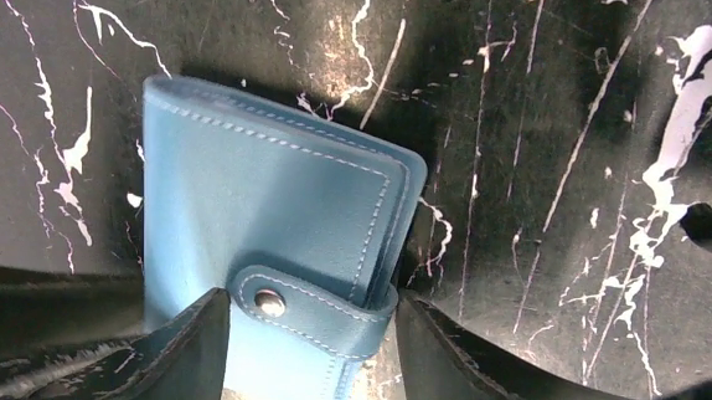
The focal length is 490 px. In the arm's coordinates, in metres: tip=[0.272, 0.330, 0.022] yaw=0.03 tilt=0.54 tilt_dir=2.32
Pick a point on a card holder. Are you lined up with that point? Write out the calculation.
Card holder: pixel (278, 205)
Going straight down, the gripper lands at: (314, 304)
Error right in the picture ≈ -0.006 m
Error up in the picture ≈ 0.035 m
Picture right, in the arm's axes = (cos(yaw), sin(yaw)) = (cos(0.03), sin(0.03)) = (1.000, 0.030)
Picture up, in the arm's axes = (-sin(yaw), cos(yaw)) = (-0.030, 1.000)
Move = error right × picture right + error up × picture up = -0.006 × (1.000, 0.030) + 0.035 × (-0.030, 1.000) = (-0.007, 0.035) m
New position = tip + move = (0.272, 0.330) + (-0.007, 0.035) = (0.265, 0.365) m
Length of the move = √((-0.007)² + 0.035²) = 0.036 m
Lined up (within 0.02 m)? 0.036 ≥ 0.02, so no
